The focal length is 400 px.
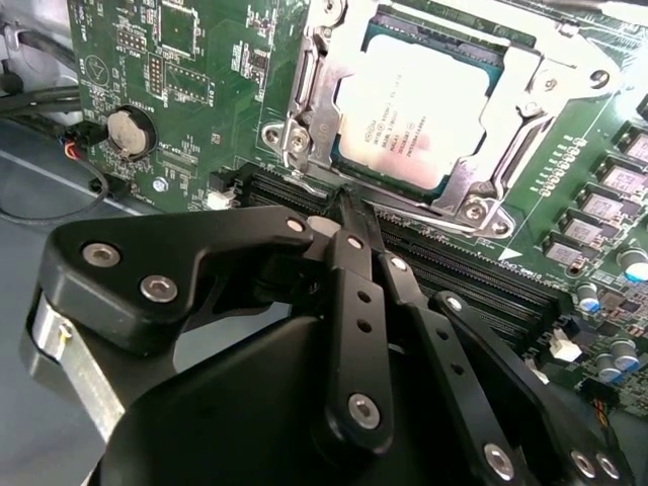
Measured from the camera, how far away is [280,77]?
5.79 inches

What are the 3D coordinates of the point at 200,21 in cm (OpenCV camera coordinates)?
(-4.5, -8.0, 14.6)

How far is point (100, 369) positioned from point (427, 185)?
115 millimetres

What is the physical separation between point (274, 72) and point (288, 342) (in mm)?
106

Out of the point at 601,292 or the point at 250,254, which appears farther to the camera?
the point at 601,292

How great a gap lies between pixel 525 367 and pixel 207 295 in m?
0.084

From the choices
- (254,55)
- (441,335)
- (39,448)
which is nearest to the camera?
(441,335)

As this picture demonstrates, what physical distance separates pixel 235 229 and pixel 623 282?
0.142m

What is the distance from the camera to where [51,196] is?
0.198m

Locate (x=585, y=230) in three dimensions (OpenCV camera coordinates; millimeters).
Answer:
(89, -3, 134)

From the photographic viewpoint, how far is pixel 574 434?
86mm

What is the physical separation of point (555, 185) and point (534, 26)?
52 millimetres

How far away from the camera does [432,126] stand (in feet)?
0.430

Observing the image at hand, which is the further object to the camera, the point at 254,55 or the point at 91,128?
the point at 91,128

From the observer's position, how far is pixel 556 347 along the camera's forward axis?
0.151m

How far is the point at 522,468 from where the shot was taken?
2.68 inches

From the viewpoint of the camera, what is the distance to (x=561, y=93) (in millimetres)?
118

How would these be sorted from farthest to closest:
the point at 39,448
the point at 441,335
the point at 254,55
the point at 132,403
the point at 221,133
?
the point at 221,133 → the point at 254,55 → the point at 39,448 → the point at 441,335 → the point at 132,403

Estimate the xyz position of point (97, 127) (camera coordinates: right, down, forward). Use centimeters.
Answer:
(-10.5, -5.3, 18.6)

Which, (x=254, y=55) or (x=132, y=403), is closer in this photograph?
(x=132, y=403)

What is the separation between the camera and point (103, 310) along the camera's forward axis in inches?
2.69

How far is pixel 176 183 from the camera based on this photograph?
193 mm

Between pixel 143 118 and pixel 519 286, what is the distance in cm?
17.3
